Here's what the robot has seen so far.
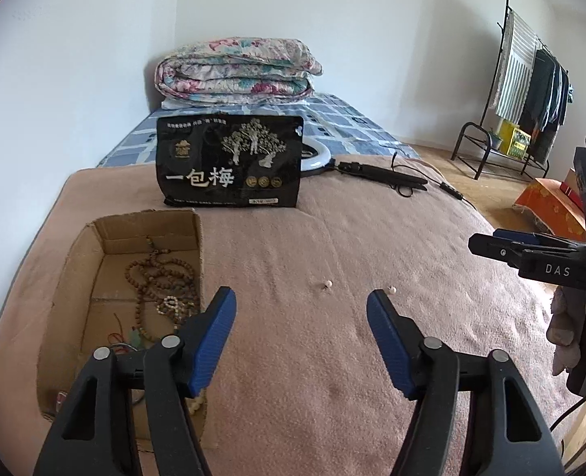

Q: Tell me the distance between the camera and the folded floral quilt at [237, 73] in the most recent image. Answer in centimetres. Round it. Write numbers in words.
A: ninety centimetres
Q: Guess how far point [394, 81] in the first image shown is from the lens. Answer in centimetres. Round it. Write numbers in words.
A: one hundred forty-five centimetres
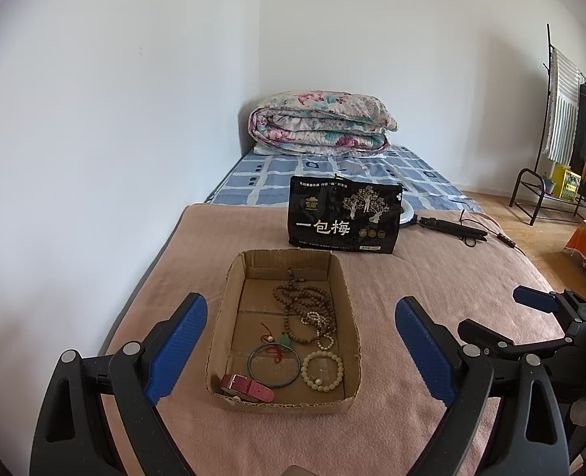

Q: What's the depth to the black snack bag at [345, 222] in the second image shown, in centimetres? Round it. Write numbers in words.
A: fifty-two centimetres
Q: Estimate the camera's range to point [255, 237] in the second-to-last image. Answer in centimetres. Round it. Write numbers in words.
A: thirty-six centimetres
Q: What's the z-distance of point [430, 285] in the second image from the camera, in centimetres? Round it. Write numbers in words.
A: forty-four centimetres
